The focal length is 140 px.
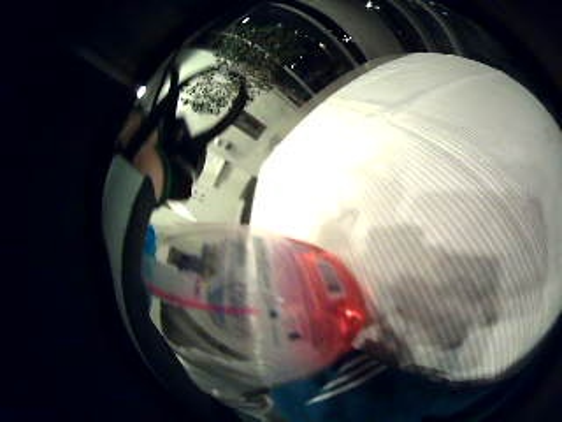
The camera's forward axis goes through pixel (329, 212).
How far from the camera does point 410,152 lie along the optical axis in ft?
0.45

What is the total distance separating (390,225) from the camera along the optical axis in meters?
0.13

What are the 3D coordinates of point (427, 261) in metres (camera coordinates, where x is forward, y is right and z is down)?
(0.091, 0.076, 0.038)

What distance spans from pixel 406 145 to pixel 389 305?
0.17 meters

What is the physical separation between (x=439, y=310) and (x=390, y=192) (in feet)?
0.38

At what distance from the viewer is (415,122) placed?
0.468ft

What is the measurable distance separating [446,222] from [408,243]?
0.123ft

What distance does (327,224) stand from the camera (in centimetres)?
18.8

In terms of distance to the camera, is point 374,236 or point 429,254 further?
point 374,236

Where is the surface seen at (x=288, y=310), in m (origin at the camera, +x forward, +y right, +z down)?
(0.062, -0.021, 0.050)

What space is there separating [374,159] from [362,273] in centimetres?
13.7

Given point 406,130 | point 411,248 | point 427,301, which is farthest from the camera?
point 406,130

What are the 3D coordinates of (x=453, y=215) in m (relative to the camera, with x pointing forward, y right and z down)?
(0.087, 0.099, 0.002)

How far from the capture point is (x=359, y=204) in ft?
0.54

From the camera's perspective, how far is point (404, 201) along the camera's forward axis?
4.88 inches

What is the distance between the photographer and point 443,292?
71 mm

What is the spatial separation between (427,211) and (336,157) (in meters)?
0.17

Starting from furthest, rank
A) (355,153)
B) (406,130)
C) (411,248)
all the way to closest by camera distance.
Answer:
(355,153) > (406,130) > (411,248)

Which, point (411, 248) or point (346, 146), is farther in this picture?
point (346, 146)

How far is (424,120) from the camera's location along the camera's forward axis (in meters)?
0.13

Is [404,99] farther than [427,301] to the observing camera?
Yes

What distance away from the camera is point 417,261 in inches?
3.83

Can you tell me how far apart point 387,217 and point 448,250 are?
0.07m
